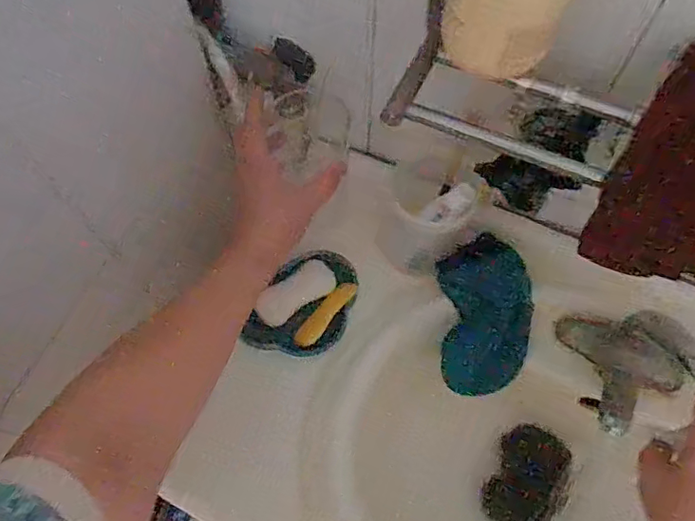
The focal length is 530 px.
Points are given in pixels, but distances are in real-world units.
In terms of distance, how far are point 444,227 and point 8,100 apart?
0.384m

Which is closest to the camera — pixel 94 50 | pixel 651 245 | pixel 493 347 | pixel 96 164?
pixel 651 245

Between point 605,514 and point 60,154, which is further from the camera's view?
point 605,514

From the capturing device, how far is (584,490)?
53.7 centimetres

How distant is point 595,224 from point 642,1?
141mm

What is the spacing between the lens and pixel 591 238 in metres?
0.390

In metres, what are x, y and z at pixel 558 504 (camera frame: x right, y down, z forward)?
(0.220, 0.256, 0.542)

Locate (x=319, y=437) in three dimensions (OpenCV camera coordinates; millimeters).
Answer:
(-28, 178, 513)

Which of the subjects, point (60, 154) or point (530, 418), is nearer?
point (60, 154)

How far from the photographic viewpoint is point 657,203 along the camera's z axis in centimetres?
37.4

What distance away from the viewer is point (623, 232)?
382 millimetres

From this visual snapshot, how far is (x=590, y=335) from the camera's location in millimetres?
527

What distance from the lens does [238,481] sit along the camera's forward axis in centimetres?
46.6

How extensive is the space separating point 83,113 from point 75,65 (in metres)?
0.039

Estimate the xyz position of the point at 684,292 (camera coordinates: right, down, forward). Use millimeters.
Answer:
(357, 37, 582)

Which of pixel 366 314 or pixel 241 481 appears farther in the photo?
pixel 366 314

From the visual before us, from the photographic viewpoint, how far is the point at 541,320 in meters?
0.609

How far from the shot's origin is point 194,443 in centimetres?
45.2

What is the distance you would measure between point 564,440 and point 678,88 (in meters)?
0.365

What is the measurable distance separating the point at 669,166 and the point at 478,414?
326 mm

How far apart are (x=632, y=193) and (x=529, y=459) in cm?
32.2

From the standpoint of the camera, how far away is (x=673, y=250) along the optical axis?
36.9cm

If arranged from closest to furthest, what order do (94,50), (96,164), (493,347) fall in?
(94,50) → (96,164) → (493,347)
